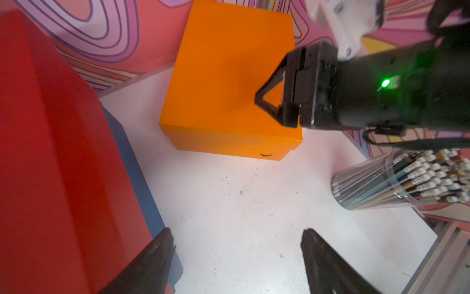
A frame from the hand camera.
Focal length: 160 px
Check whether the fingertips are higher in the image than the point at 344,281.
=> Yes.
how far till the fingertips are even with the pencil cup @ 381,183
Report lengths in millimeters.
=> It's 148 millimeters.
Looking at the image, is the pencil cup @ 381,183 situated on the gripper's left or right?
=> right
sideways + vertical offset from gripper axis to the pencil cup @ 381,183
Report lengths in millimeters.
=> The gripper should go 237 millimeters to the right and 85 millimeters down.
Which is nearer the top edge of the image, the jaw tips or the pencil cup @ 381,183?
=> The pencil cup @ 381,183 is closer to the top edge than the jaw tips.
